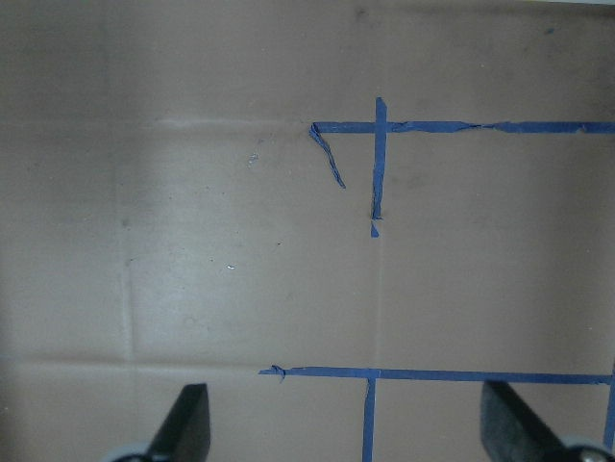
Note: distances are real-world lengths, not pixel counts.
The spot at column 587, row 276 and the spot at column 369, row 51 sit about 29.1 cm from each other.
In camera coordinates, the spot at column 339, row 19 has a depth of 39.4 cm.
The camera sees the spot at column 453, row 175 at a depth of 41.1 cm.
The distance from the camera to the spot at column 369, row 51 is 39.7 cm.
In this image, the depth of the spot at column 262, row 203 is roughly 42.5 cm.
